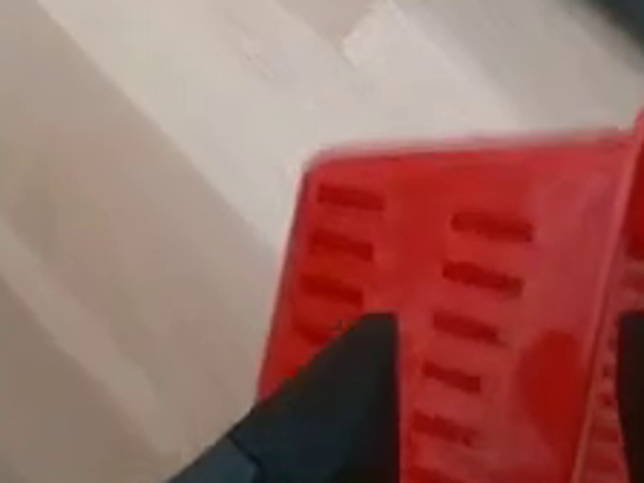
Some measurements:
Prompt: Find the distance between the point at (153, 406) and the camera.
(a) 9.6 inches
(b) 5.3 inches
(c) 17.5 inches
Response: a

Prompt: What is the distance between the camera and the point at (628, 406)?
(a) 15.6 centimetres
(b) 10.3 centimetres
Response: b

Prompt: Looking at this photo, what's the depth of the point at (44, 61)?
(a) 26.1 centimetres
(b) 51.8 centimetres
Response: a

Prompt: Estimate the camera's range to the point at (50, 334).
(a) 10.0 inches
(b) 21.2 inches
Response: a

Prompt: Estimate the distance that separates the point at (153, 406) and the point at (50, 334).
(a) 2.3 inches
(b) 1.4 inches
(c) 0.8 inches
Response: b

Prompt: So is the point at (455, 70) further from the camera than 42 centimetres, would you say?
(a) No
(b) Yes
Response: a

